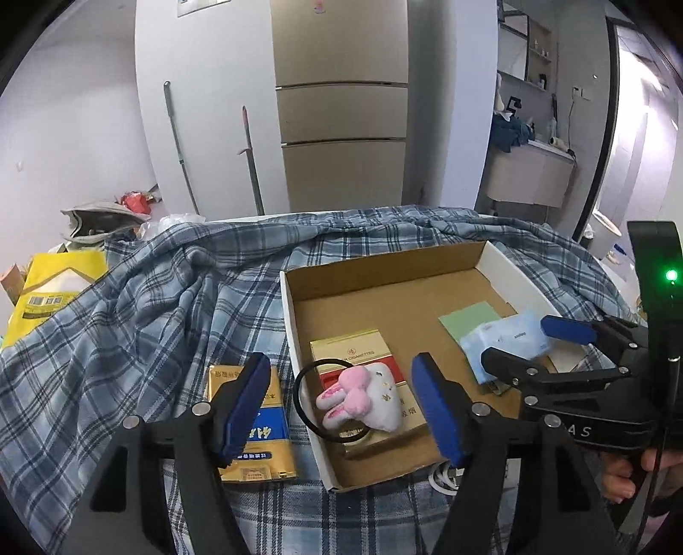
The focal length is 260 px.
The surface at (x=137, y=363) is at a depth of 0.196 m.
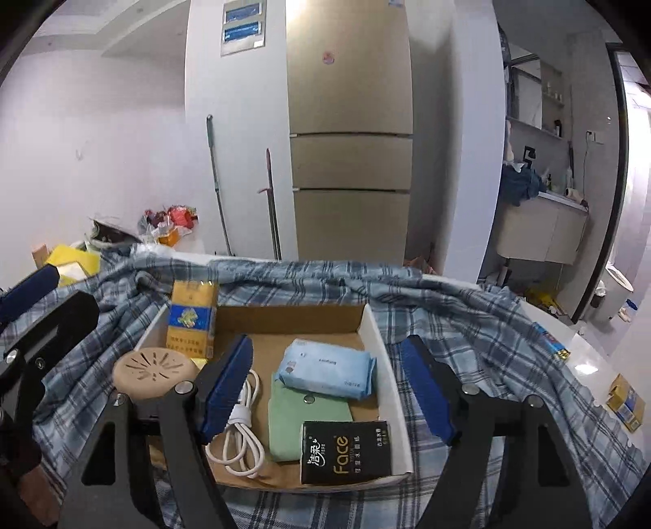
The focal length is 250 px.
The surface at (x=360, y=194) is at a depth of 1.060 m.
